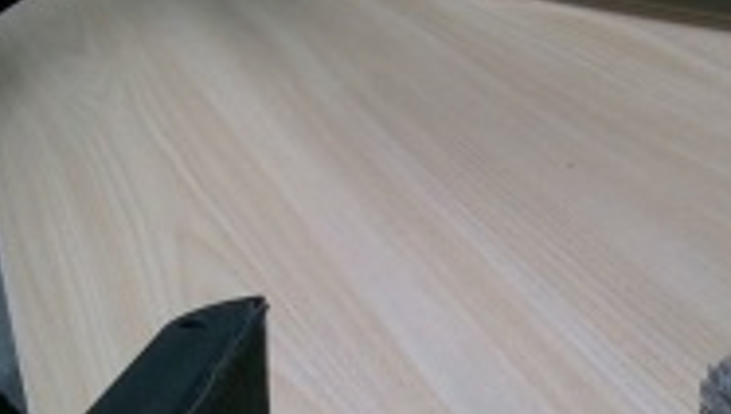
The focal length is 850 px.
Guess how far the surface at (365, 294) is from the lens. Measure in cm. ~24.1 cm
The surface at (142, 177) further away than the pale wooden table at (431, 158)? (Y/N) Y
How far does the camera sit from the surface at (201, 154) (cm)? ~34.1 cm
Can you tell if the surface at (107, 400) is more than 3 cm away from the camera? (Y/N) Y
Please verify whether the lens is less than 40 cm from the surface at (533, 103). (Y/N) Y
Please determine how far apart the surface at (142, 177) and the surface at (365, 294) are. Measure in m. ~0.143 m
